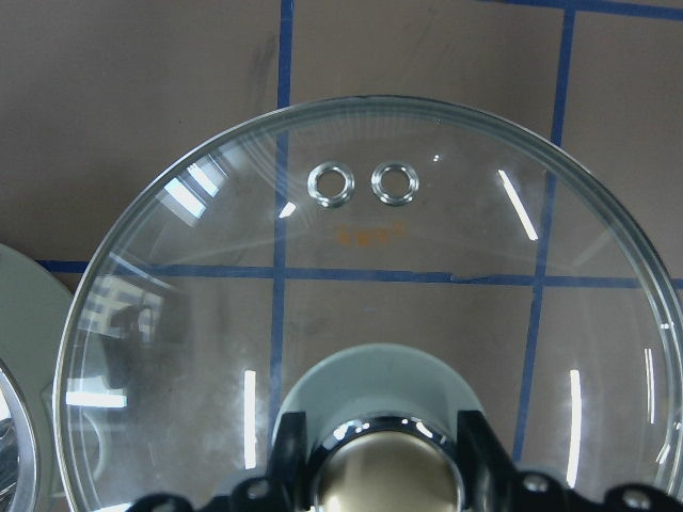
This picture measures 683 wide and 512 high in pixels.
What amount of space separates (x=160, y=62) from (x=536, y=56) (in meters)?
0.307

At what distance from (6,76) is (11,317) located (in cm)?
19.6

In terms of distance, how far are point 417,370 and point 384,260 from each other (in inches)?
11.12

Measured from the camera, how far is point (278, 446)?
13.2 centimetres

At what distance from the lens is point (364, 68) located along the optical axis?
401 mm

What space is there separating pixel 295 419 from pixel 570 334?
36.4cm

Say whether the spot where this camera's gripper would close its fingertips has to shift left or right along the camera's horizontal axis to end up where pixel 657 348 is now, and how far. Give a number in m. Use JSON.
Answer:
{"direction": "right", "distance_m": 0.113}

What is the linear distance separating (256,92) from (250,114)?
0.018 meters

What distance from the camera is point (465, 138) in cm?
19.5

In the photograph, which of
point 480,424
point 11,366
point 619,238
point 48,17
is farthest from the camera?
point 48,17

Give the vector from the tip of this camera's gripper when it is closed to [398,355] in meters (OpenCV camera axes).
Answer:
(0.005, -0.028, -0.005)

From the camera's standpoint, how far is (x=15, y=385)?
0.287 metres

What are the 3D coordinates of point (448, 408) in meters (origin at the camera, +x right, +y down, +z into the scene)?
(0.030, 0.047, 0.149)

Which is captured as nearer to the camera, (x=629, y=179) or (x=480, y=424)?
(x=480, y=424)

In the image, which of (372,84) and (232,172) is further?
(372,84)

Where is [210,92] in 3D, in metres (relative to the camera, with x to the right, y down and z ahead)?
(-0.109, -0.128, 0.393)

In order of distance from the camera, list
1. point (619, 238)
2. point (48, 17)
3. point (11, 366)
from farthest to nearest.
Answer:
point (48, 17)
point (11, 366)
point (619, 238)

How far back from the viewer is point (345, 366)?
152 millimetres

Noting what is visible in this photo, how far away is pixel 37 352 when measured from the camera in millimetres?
314

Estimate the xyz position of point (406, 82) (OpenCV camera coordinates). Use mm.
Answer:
(48, -140, 407)

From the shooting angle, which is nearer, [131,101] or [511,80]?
[131,101]

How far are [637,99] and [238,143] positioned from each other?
1.284ft

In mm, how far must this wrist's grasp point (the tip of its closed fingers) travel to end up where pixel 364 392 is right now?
23

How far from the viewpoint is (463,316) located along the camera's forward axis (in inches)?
17.61

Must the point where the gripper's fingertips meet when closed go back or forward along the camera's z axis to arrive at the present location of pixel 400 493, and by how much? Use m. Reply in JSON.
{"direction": "back", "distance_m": 0.032}

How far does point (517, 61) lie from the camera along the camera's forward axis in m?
0.413

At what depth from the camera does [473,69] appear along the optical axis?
410mm
